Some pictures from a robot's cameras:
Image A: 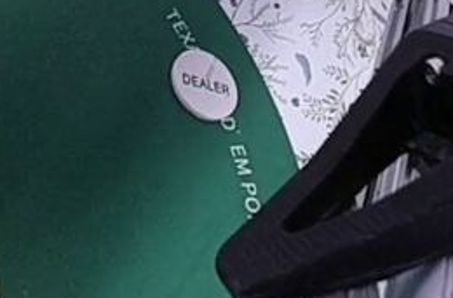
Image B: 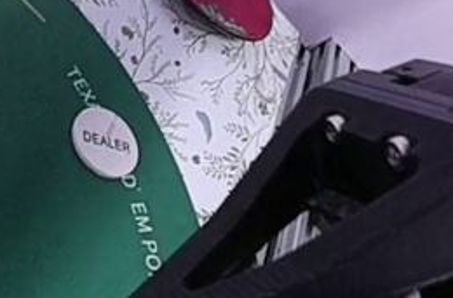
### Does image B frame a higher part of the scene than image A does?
yes

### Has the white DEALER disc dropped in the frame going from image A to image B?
yes

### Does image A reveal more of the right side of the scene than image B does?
no

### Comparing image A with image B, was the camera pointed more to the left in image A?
yes

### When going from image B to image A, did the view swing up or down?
down

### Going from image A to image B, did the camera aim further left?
no

